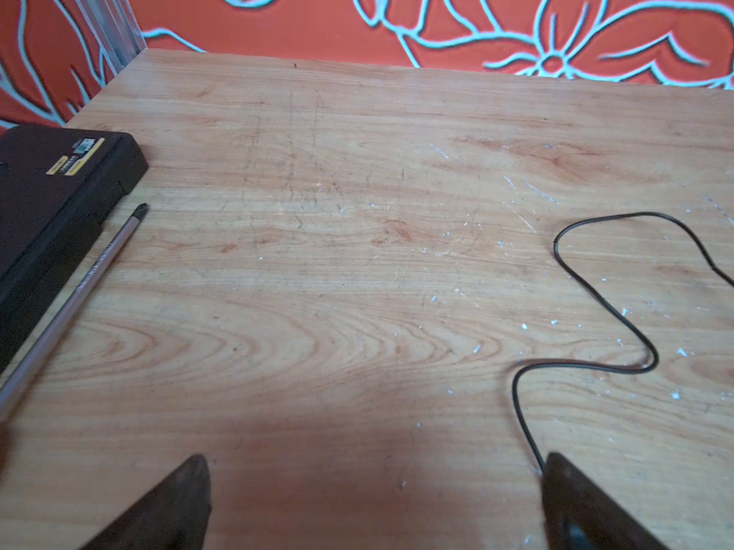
[request] Which side should I shove the orange-handled screwdriver located at [55, 328] from, left or right, so it slides out of the frame across the closer side edge?
[reply] right
[request] Would shifting the gripper slightly leftward, as seen by the camera, bring it nearer to the orange-handled screwdriver located at [55, 328]?
[reply] yes
